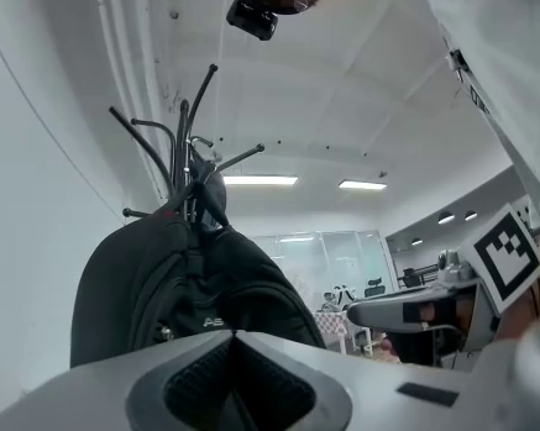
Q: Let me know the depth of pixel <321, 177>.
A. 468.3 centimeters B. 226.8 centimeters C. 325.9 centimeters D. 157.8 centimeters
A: A
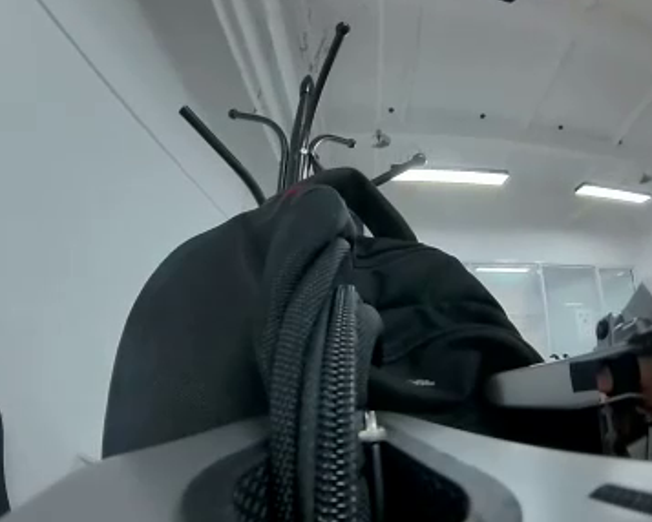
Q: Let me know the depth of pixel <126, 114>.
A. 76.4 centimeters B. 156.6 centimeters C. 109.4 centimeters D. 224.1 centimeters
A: C
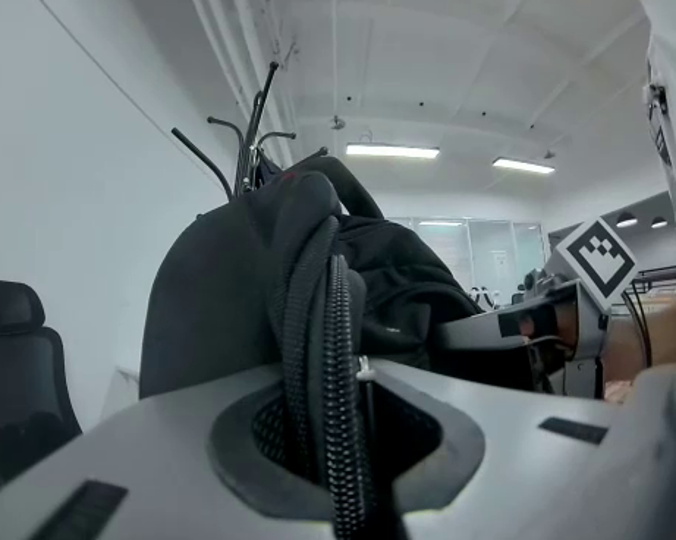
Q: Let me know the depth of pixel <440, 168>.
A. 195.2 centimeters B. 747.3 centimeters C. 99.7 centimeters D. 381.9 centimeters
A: D
